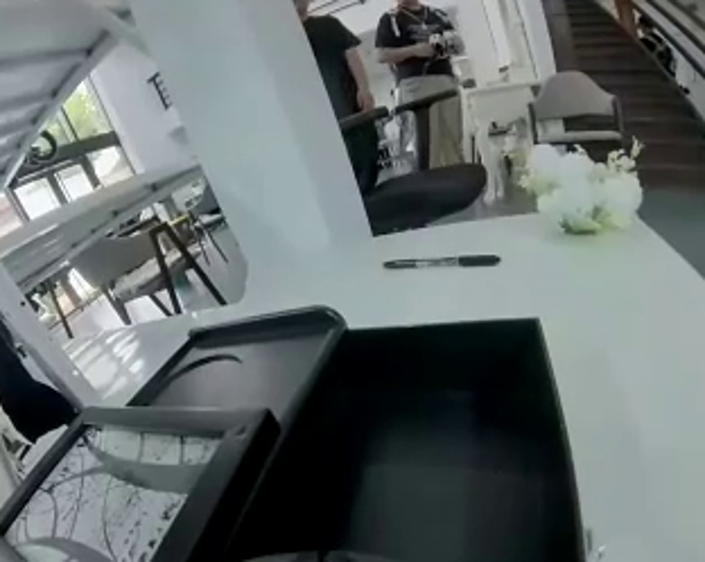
### Can you tell if the point at (604, 486) is more than 30 centimetres away from the camera? Yes or no?
no

### Distance of the box located at (464, 432) from the lens? Answer in a sentence.
Seen from the camera, the box located at (464, 432) lies at a depth of 18.3 centimetres.

### Distance from the point at (444, 211) to the box located at (464, 432)? Answer in a sentence.
Between the box located at (464, 432) and the point at (444, 211), the distance is 88.8 centimetres.

